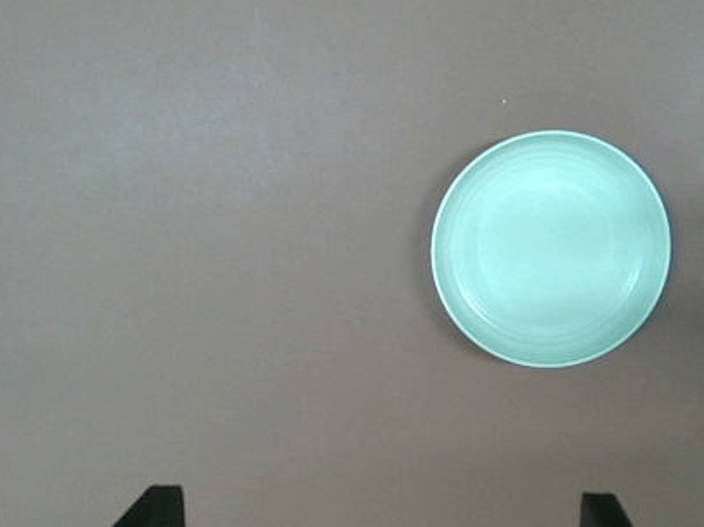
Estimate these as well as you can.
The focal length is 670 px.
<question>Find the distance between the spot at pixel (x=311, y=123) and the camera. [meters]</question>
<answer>0.543 meters</answer>
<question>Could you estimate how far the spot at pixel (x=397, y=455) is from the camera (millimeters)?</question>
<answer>565 millimeters</answer>
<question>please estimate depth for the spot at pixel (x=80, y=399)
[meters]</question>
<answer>0.600 meters</answer>
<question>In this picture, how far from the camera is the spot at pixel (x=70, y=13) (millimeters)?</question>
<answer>560 millimeters</answer>
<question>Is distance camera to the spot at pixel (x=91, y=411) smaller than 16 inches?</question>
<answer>Nope</answer>
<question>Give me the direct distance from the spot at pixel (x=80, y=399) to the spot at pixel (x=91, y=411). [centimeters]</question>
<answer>1.4 centimeters</answer>
